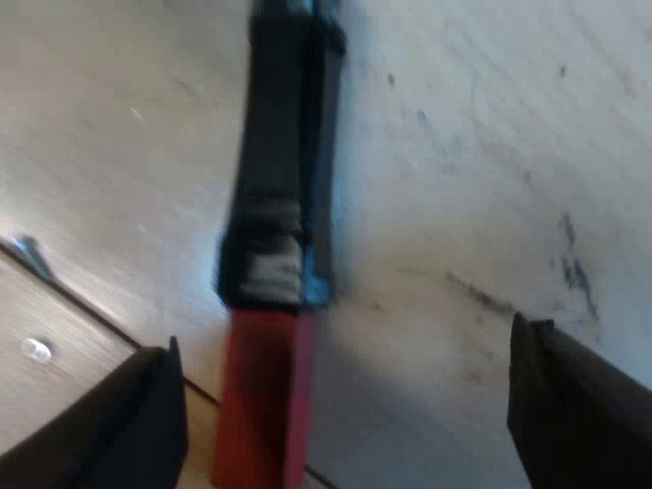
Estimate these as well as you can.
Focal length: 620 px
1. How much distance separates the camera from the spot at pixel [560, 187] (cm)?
Around 18.3 cm.
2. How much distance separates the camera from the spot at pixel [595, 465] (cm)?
Around 8.5 cm.
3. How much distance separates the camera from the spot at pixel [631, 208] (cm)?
Around 18.4 cm.
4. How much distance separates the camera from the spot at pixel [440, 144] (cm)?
Around 18.0 cm.
